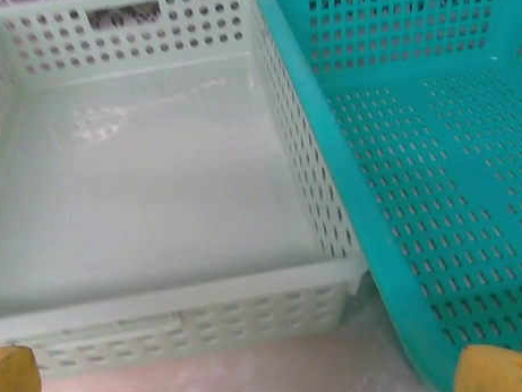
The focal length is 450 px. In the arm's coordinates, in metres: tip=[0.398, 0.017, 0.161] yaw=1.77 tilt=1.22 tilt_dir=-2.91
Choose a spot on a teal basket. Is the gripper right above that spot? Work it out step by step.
Teal basket: pixel (381, 252)
Going straight down, the gripper lands: below the picture
Gap right in the picture ≈ 0.045 m
Gap up in the picture ≈ 0.060 m
Picture right, in the arm's axes = (cos(yaw), sin(yaw)) = (cos(1.77), sin(1.77)) = (-0.198, 0.980)
Picture up, in the arm's axes = (-sin(yaw), cos(yaw)) = (-0.980, -0.198)
Move = gap right × picture right + gap up × picture up = 0.045 × (-0.198, 0.980) + 0.060 × (-0.980, -0.198) = (-0.068, 0.032) m
New position = tip + move = (0.398, 0.017) + (-0.068, 0.032) = (0.330, 0.049) m
Length of the move = √((-0.068)² + 0.032²) = 0.075 m
Lined up (within 0.02 m)? 0.075 ≥ 0.02, so no
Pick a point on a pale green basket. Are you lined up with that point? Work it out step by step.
Pale green basket: pixel (143, 304)
Going straight down, the gripper lands: below the picture
Gap right in the picture ≈ -0.049 m
Gap up in the picture ≈ 0.057 m
Picture right, in the arm's axes = (cos(yaw), sin(yaw)) = (cos(1.77), sin(1.77)) = (-0.198, 0.980)
Picture up, in the arm's axes = (-sin(yaw), cos(yaw)) = (-0.980, -0.198)
Move = gap right × picture right + gap up × picture up = -0.049 × (-0.198, 0.980) + 0.057 × (-0.980, -0.198) = (-0.046, -0.059) m
New position = tip + move = (0.398, 0.017) + (-0.046, -0.059) = (0.352, -0.042) m
Length of the move = √((-0.046)² + (-0.059)²) = 0.075 m
Lined up (within 0.02 m)? 0.075 ≥ 0.02, so no
